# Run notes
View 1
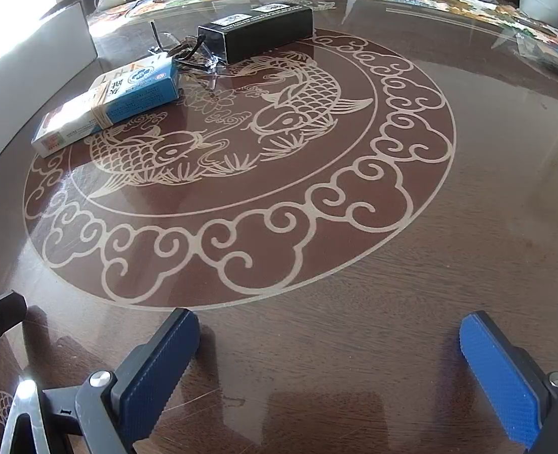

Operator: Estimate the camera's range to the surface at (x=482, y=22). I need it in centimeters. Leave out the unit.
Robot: 33.1
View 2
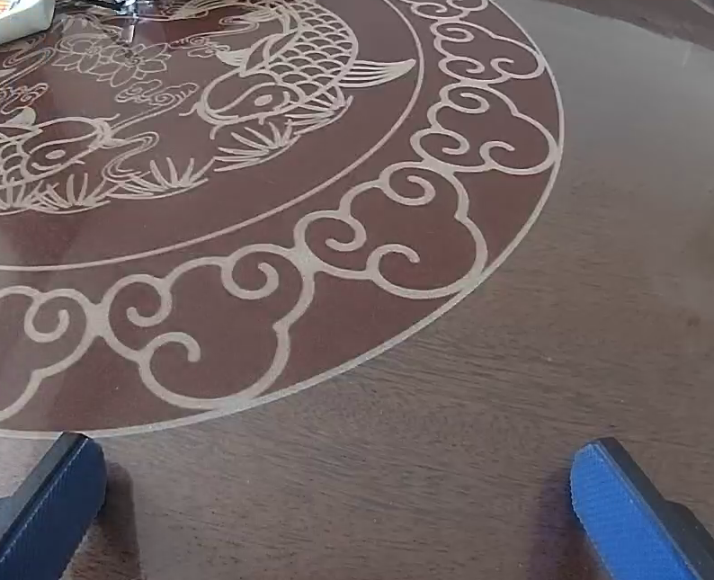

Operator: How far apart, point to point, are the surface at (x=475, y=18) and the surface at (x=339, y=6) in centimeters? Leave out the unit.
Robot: 6.4
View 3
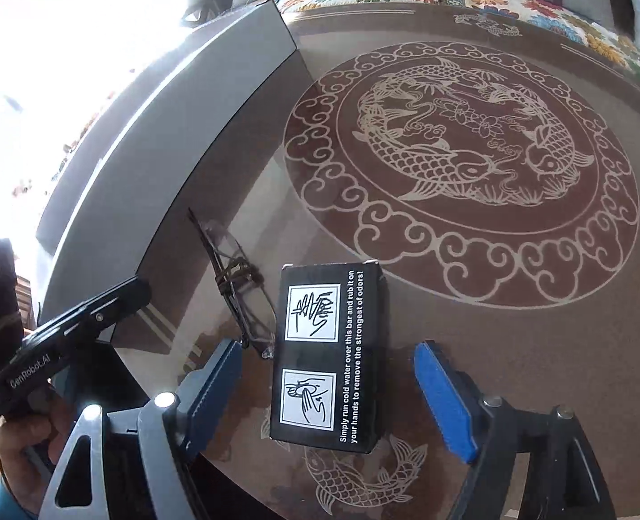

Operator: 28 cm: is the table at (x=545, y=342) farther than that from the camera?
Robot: no
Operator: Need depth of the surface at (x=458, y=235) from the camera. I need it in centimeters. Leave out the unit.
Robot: 16.6
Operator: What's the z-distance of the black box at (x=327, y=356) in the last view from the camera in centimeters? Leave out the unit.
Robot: 13.1
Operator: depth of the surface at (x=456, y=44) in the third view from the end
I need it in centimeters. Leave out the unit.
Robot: 26.7
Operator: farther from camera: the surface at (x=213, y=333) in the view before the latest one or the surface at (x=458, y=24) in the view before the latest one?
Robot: surface at (x=458, y=24) in the view before the latest one
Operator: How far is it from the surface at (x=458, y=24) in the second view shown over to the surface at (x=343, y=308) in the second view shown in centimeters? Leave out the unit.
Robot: 16.1
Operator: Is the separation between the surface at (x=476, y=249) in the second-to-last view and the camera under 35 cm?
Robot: yes
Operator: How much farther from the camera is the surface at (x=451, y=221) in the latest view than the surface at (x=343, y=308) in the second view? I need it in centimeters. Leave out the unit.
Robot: 3.1
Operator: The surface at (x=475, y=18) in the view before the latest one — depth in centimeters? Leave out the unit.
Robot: 23.6
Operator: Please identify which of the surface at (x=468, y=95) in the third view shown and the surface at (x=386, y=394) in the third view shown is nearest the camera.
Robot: surface at (x=386, y=394) in the third view shown
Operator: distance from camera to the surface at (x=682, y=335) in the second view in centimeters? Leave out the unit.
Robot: 14.0
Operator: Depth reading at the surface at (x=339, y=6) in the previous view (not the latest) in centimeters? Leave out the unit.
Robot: 23.5
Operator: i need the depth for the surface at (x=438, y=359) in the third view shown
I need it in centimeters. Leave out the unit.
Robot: 9.2
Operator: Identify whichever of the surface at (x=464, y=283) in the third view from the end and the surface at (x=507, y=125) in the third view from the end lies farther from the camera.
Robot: surface at (x=507, y=125) in the third view from the end
